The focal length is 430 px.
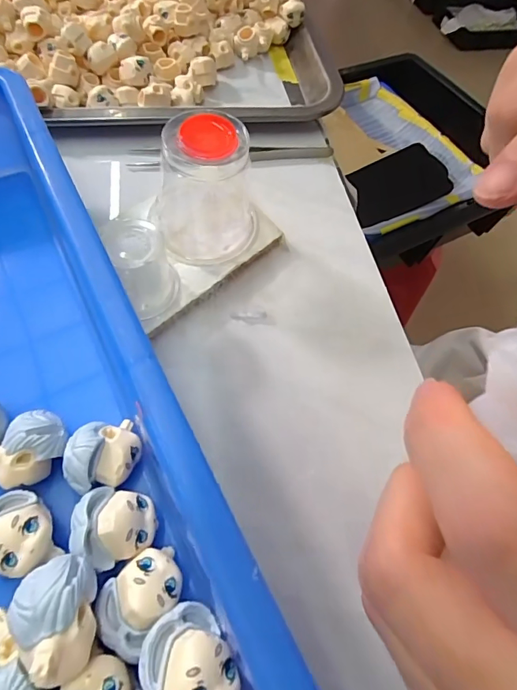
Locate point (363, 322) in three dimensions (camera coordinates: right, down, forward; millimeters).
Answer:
(53, -15, 232)

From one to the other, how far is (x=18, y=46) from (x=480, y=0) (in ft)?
7.992

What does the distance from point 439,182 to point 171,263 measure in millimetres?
487

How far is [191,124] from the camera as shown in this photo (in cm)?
18.0

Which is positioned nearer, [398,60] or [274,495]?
[274,495]

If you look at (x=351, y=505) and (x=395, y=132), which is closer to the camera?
(x=351, y=505)

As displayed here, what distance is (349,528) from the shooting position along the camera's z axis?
0.632 ft

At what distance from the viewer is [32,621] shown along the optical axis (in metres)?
0.133

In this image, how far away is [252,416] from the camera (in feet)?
0.671

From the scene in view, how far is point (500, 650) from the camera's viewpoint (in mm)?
100

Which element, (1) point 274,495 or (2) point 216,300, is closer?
(1) point 274,495

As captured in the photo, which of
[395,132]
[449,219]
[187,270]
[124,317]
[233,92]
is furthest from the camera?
[395,132]

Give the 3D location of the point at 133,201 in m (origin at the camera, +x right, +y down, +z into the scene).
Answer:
(-0.076, -0.088, 0.246)

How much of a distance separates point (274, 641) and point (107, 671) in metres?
0.056

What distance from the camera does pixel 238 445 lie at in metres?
0.199

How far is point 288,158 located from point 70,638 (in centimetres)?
25.9

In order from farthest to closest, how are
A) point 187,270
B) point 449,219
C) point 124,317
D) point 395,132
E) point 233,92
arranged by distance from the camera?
point 395,132, point 449,219, point 233,92, point 187,270, point 124,317

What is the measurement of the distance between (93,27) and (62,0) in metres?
0.045

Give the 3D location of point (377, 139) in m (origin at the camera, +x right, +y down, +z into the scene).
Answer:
(0.173, -0.303, 0.600)

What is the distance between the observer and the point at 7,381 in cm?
19.0

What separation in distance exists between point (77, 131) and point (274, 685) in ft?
0.924

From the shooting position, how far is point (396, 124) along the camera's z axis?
0.604 metres

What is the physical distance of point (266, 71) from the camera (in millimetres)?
316
